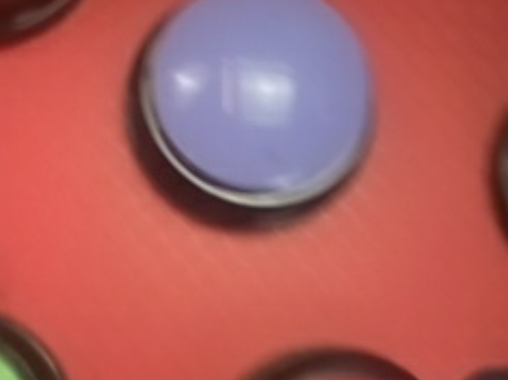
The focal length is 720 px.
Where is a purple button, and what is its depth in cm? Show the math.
Position in the image: (258, 91)
Edge pixels: (141, 93), (372, 93)
Apparent size = 372 - 141 = 231 px
Real size ≈ 7.5 cm
Distance from the camera = focal length × real size / apparent size = 720 × 7.5 / 231 = 23.4 cm
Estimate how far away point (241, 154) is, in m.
0.225
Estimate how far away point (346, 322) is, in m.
0.251
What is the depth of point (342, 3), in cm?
26.6
